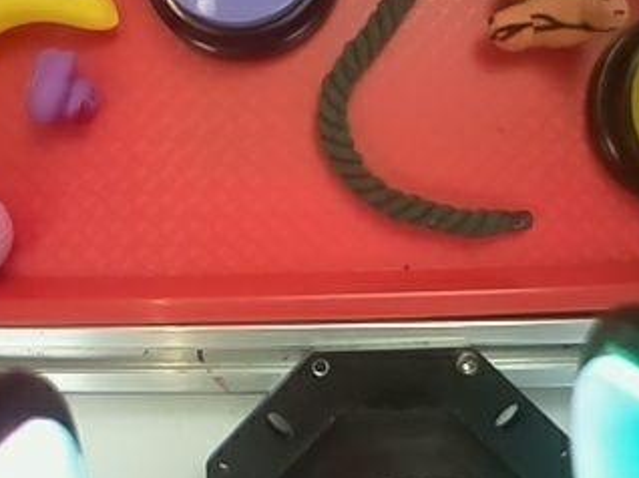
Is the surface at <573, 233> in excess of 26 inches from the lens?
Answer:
No
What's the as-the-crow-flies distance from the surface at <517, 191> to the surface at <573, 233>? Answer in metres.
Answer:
It's about 0.032 metres.
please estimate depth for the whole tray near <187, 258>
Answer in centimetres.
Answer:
That's 29.5 centimetres.
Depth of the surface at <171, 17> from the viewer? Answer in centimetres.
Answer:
Around 27.1 centimetres.
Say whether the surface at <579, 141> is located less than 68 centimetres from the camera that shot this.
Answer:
Yes
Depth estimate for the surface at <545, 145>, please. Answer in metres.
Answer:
The depth is 0.291 metres.
